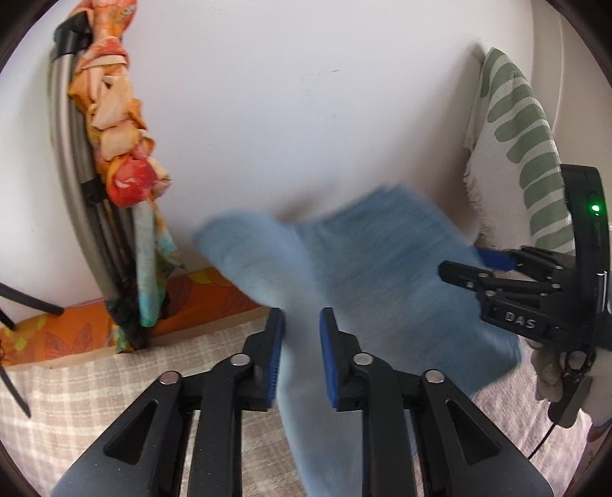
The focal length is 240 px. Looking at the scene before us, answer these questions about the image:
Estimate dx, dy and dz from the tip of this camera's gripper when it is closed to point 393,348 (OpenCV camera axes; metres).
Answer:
(0.068, 0.035, 0.023)

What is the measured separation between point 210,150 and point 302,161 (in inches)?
4.05

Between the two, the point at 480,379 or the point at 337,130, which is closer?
the point at 480,379

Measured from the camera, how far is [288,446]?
14.2cm

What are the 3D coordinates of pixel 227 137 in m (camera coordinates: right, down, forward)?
(-0.069, -0.108, 0.194)

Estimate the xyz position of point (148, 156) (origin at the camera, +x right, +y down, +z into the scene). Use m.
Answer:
(-0.105, -0.066, 0.127)

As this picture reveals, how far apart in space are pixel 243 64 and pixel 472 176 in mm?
409

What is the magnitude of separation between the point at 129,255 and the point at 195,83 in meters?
0.153

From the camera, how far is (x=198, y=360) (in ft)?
0.630

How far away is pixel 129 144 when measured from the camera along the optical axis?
107 millimetres

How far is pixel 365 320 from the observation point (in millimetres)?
169

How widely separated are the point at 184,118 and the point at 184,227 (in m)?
0.115

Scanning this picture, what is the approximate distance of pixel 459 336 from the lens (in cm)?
14.7

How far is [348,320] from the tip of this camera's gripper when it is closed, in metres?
0.054

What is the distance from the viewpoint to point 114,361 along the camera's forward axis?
0.166 meters

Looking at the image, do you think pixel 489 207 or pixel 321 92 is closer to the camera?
pixel 321 92

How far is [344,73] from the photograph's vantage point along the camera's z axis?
0.194 meters

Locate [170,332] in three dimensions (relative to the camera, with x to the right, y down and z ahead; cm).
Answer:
(-13.8, 8.4, 20.9)

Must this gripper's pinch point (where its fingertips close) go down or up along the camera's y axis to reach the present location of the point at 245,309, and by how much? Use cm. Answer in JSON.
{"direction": "down", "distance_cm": 2.7}

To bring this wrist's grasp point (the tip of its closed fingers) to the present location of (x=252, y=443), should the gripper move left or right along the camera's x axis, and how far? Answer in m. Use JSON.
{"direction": "left", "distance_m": 0.040}

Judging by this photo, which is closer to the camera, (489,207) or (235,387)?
(235,387)

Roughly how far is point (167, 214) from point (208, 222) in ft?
0.157

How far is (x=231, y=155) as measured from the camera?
0.681 ft

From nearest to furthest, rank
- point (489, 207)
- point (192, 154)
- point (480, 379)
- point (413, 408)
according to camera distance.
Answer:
1. point (413, 408)
2. point (480, 379)
3. point (192, 154)
4. point (489, 207)

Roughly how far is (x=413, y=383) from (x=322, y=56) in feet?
0.867

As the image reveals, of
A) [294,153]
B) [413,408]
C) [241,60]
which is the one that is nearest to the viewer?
[413,408]

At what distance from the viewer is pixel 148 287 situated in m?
0.158
